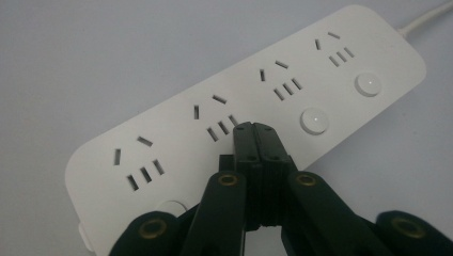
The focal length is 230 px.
Q1. Going by the picture, should the round button at (313, 117) be shifted right or left to make it less off-centre?
A1. left

Q2. Splitting the image down the middle and listing items per half, on which half's list, left or right, does the power strip not appear?
A2. left

Q3. To slide the power strip away from the centre of the photo, which side of it should I push, left or right?
A3. left

